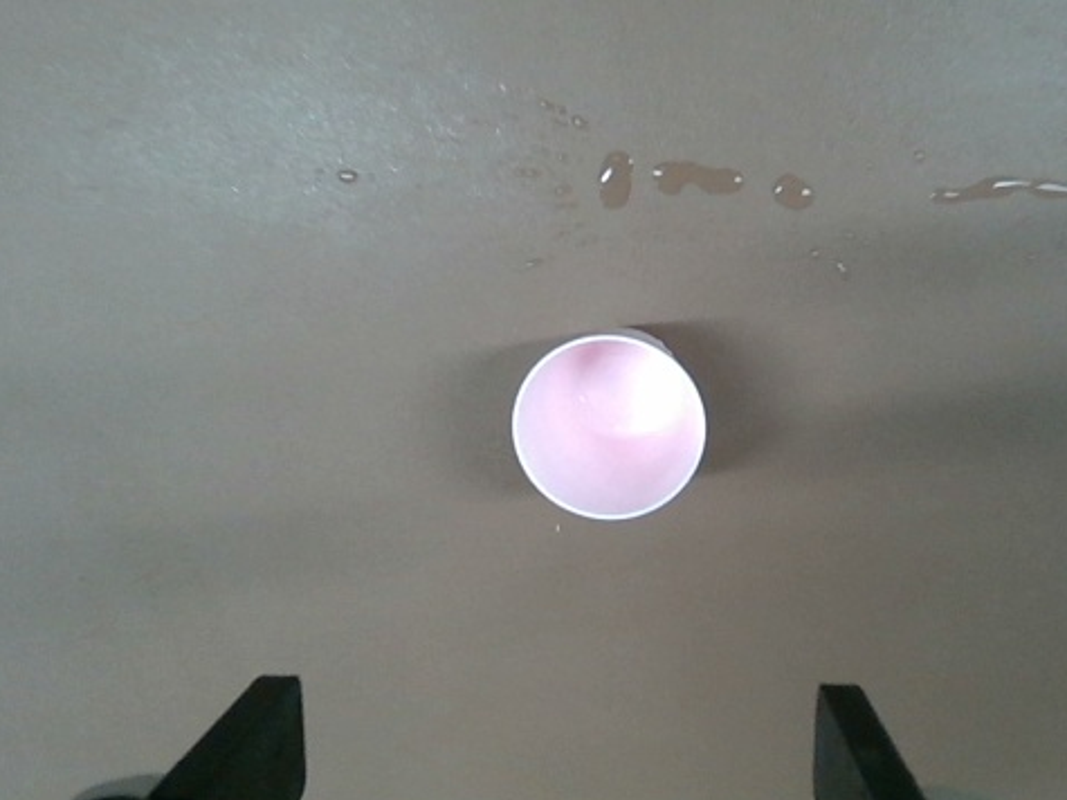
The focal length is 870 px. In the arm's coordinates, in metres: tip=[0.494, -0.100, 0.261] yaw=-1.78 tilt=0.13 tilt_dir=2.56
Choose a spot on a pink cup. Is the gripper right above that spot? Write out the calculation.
Pink cup: pixel (612, 428)
Where the gripper would land: (620, 415)
Gap right in the image: about -0.005 m
Gap up in the image: about -0.006 m
Image right, in the arm's axes = (cos(yaw), sin(yaw)) = (cos(-1.78), sin(-1.78)) = (-0.208, -0.978)
Image up, in the arm's axes = (-sin(yaw), cos(yaw)) = (0.978, -0.208)
Move = gap right * image right + gap up * image up = -0.005 * (-0.208, -0.978) + (-0.006) * (0.978, -0.208) = (-0.005, 0.006) m
Target = tip + move = (0.494, -0.100) + (-0.005, 0.006) = (0.489, -0.094) m
Length of the move = sqrt((-0.005)^2 + 0.006^2) = 0.008 m
Lined up (within 0.02 m)? 0.008 < 0.02, so yes
